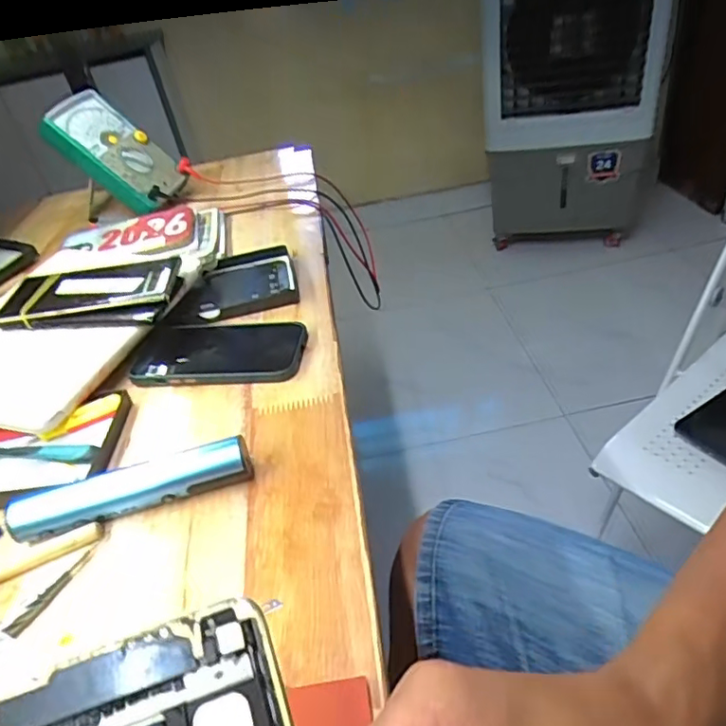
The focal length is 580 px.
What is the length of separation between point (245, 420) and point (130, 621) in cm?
15.9

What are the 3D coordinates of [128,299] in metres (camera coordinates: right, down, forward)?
(-0.210, -0.056, 0.517)

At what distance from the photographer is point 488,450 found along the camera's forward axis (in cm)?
130.1

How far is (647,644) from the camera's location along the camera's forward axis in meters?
0.226

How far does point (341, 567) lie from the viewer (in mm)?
332

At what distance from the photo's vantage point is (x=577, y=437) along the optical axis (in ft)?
4.329

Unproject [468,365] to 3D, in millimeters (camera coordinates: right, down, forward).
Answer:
(327, 7, 1785)

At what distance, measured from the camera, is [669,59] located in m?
1.928

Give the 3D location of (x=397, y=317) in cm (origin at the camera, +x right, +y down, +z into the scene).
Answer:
(10.5, -13.9, 174.6)

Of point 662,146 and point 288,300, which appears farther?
point 662,146

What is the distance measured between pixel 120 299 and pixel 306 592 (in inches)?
12.84

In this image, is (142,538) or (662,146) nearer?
(142,538)

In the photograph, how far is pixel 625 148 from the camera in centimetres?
172.3

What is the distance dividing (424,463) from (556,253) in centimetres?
85.9

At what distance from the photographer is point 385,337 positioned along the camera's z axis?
1821 mm

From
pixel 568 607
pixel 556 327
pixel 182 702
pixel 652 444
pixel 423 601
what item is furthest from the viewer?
pixel 556 327

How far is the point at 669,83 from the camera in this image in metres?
2.013

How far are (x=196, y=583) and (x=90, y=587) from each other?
0.065m

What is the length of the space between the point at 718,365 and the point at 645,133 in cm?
119.7

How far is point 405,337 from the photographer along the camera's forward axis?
181.5 centimetres

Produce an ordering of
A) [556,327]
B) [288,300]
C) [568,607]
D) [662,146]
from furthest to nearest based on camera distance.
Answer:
[662,146] > [556,327] > [288,300] > [568,607]

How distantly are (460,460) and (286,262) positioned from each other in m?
0.791
